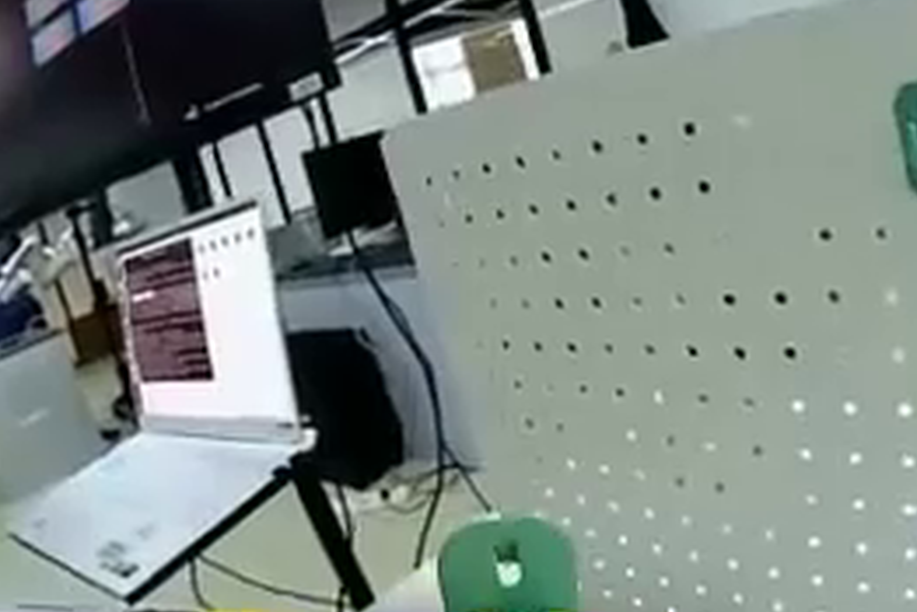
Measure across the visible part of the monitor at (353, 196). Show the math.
Actual size ≈ 35.4 cm
Edge pixels: (340, 145), (362, 229)
Size in pixels = √((362 - 340)² + (229 - 145)²) = 87 px
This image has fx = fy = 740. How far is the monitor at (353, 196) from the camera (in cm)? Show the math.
Depth = focal length · actual size / size in pixels = 740 · 35.4 / 87 = 301.1 cm
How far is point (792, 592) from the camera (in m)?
0.349
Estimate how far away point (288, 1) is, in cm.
53.3
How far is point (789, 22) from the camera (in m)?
0.257
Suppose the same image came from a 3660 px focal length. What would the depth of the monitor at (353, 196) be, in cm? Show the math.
Depth = focal length · actual size / size in pixels = 3660 · 35.4 / 87 = 1489.2 cm
